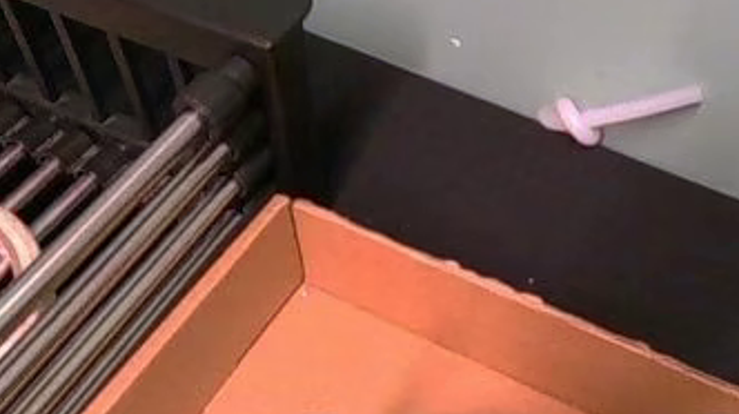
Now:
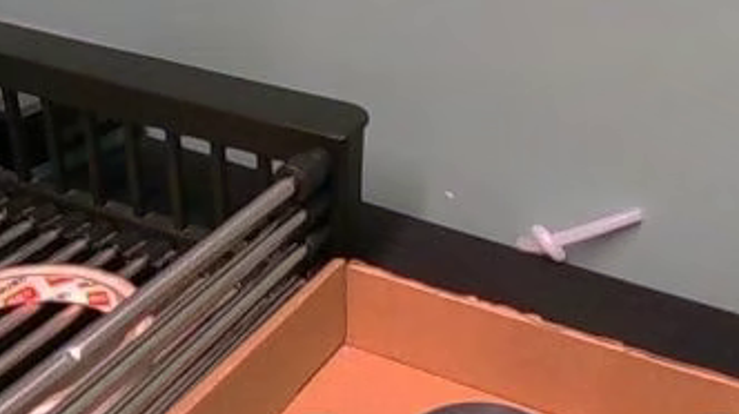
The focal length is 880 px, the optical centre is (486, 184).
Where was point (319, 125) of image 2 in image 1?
[240, 24]
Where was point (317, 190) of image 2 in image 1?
[241, 113]
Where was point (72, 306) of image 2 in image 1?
out of view
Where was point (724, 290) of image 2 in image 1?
out of view
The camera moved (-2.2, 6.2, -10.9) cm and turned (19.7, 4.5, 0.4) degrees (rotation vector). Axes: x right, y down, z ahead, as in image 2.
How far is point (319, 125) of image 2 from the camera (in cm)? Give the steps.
In image 1: (240, 24)
Lens distortion: small
Corrected for the turn = (240, 24) rotated by (-19.7, -4.5, -0.4) degrees = (164, 332)
Parallax in y = 332 − 125 = 207 px
Pixels from centre = 332 − 184 = 148 px
Depth = (focal length × move down − pixels from centre × move ahead) / parallax = (880 × 6.2 − 148 × (-10.9)) / 207 = (5456 − (-1613.2)) / 207 = 7069.2 / 207 = 34.2 cm
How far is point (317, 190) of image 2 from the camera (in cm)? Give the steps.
In image 1: (241, 113)
Lens distortion: small
Corrected for the turn = (241, 113) rotated by (-19.7, -4.5, -0.4) degrees = (155, 426)
Parallax in y = 426 − 190 = 236 px
Pixels from centre = 426 − 184 = 242 px
Depth = (focal length × move down − pixels from centre × move ahead) / parallax = (880 × 6.2 − 242 × (-10.9)) / 236 = (5456 − (-2637.8)) / 236 = 8093.8 / 236 = 34.3 cm
